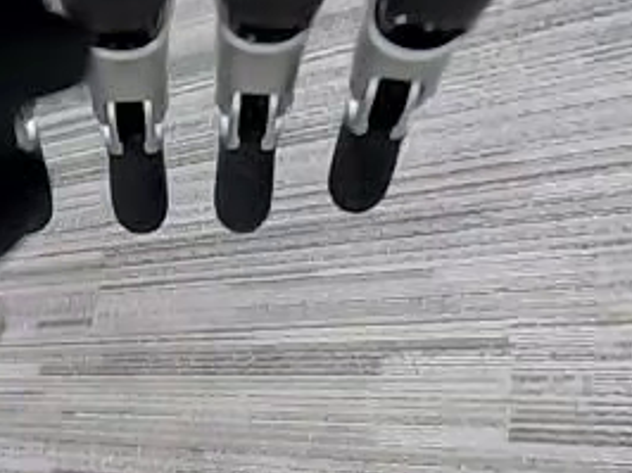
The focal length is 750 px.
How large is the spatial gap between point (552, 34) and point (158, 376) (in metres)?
0.449

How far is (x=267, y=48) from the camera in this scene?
0.146m

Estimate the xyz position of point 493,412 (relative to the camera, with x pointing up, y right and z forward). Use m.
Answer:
(-0.138, 0.133, 0.625)

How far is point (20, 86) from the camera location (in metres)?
0.060

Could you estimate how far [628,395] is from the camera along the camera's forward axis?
60.3cm

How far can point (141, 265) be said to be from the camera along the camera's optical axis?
80.2 centimetres

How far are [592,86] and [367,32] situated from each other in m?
0.589

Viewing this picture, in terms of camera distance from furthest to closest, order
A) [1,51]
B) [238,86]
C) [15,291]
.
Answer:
[15,291]
[238,86]
[1,51]

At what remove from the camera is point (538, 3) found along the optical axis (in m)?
0.751

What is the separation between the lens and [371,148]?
189 mm

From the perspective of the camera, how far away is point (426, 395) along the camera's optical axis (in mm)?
644

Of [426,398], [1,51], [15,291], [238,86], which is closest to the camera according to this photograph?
[1,51]

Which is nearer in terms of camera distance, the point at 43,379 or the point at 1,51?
the point at 1,51

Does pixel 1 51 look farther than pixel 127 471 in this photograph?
No

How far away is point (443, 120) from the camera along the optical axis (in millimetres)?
738

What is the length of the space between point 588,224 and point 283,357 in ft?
0.832

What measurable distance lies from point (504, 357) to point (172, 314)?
0.311 meters

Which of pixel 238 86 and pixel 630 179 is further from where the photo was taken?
pixel 630 179

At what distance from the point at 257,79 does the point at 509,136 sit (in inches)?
22.72

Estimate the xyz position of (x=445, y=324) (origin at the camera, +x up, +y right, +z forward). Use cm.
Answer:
(-7.4, 10.2, 66.4)

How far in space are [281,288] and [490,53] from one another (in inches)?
10.31

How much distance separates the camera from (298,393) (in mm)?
682

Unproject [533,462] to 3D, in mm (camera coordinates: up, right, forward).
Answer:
(-170, 158, 605)
